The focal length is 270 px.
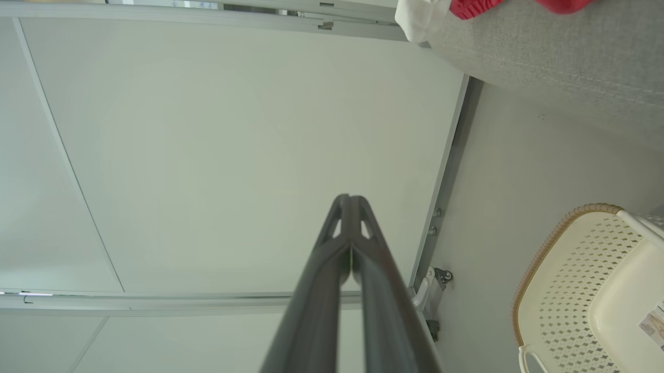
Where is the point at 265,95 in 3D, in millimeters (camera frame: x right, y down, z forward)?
(-189, -259, 779)

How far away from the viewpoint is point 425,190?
3.113 ft

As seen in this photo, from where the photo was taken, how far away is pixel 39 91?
731mm

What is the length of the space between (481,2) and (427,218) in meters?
0.860

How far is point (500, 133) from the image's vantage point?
0.721 metres

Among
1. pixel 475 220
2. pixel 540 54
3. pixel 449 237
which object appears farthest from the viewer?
pixel 449 237

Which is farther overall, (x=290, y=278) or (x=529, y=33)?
(x=290, y=278)

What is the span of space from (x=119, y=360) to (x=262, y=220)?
0.604 metres

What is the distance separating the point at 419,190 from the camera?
37.32 inches

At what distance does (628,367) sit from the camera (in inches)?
15.16

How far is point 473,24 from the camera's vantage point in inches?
10.96

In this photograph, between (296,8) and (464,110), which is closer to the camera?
(296,8)

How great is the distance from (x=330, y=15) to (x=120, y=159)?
0.762 meters

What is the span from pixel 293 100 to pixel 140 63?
416 mm

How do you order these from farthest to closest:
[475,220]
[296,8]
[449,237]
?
[449,237] → [475,220] → [296,8]

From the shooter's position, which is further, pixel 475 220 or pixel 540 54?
pixel 475 220

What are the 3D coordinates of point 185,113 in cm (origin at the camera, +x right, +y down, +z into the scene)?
(-42.5, -21.1, 79.2)

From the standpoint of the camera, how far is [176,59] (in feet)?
2.381

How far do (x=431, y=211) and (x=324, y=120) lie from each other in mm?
517

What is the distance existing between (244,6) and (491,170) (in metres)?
0.796

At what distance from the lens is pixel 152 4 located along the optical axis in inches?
26.20

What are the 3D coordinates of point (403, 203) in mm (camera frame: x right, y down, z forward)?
(257, 60, 971)

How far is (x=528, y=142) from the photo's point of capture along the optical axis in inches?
24.42
